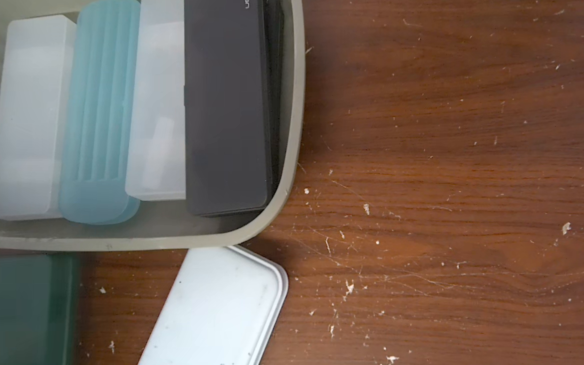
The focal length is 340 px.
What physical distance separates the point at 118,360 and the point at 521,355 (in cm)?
35.2

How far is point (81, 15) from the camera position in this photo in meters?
0.385

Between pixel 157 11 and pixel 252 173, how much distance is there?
0.679 ft

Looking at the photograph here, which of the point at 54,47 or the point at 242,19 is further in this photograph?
the point at 54,47

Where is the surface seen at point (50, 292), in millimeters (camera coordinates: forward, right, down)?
(306, -211, 91)

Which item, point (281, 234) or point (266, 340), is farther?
point (281, 234)

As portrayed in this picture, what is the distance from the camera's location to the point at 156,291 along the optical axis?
325 millimetres

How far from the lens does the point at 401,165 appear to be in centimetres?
30.5

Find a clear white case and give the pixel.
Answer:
(29, 116)

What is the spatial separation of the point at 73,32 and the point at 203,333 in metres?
0.334

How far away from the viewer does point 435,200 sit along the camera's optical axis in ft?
0.957

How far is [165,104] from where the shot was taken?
0.336m

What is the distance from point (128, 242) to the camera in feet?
0.877

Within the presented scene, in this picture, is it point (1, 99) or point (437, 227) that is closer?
point (437, 227)

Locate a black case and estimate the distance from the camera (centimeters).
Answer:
[226, 97], 29.7 centimeters

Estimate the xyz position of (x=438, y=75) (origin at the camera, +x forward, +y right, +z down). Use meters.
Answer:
(0.316, 0.141, -0.094)

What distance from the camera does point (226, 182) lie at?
10.92 inches

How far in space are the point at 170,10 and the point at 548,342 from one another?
1.460ft

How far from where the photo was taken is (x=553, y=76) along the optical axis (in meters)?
0.294

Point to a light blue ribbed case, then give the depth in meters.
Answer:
(102, 107), 0.352 meters
